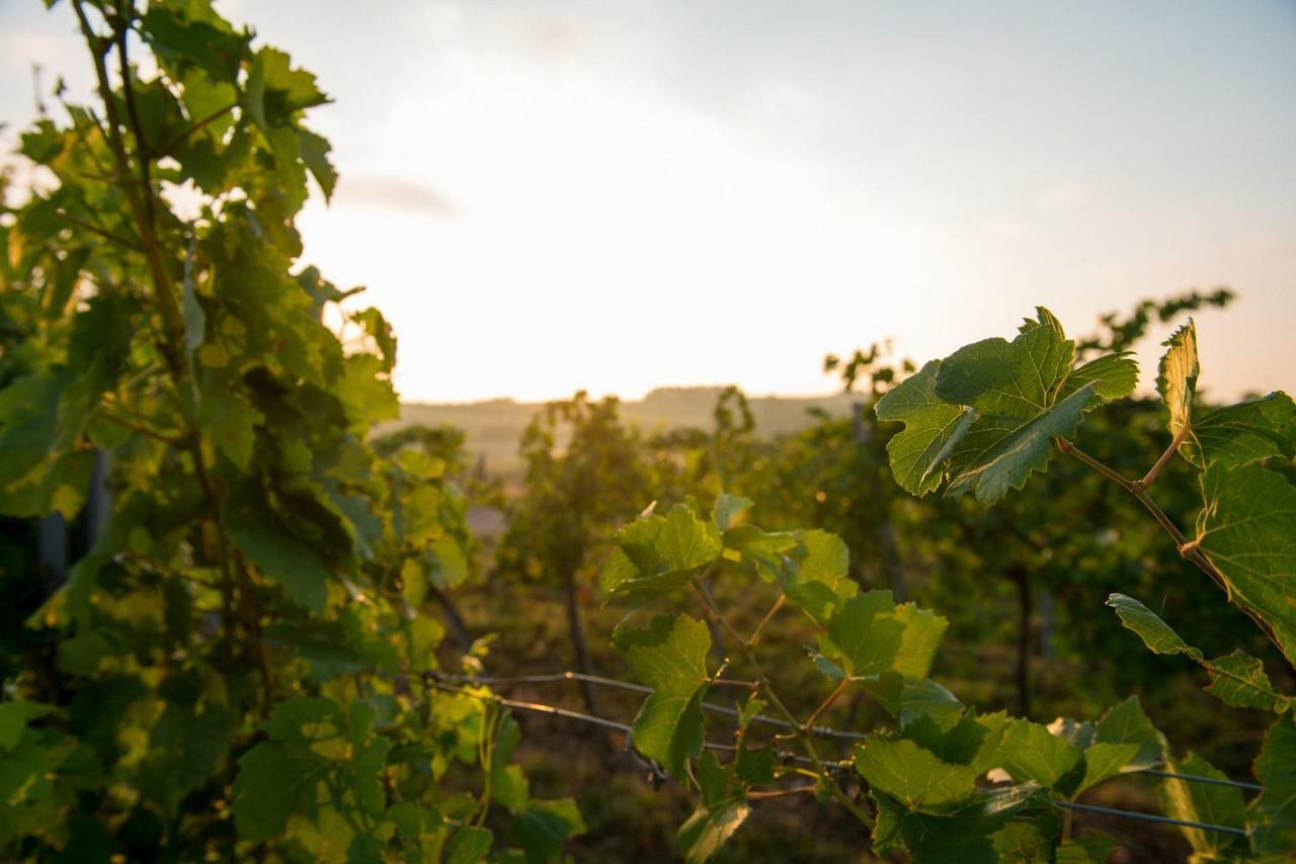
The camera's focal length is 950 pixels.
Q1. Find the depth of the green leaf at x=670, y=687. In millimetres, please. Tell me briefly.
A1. From the lens, the green leaf at x=670, y=687 is about 724 mm away.

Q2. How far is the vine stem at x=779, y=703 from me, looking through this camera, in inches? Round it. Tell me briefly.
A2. Measured from the camera, the vine stem at x=779, y=703 is 28 in away.

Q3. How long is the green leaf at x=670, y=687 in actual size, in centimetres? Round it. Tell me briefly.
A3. At full length, the green leaf at x=670, y=687 measures close to 12 cm.

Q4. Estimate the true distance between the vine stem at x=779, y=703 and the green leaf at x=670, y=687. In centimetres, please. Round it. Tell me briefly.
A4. Straight-line distance, the vine stem at x=779, y=703 to the green leaf at x=670, y=687: 8 cm.

